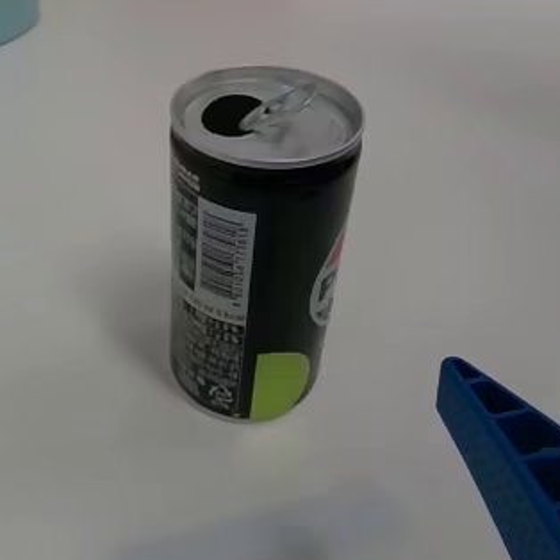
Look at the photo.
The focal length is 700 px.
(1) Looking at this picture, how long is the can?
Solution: Taking its longest dimension, the can measures about 4.4 in.
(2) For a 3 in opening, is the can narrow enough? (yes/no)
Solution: yes
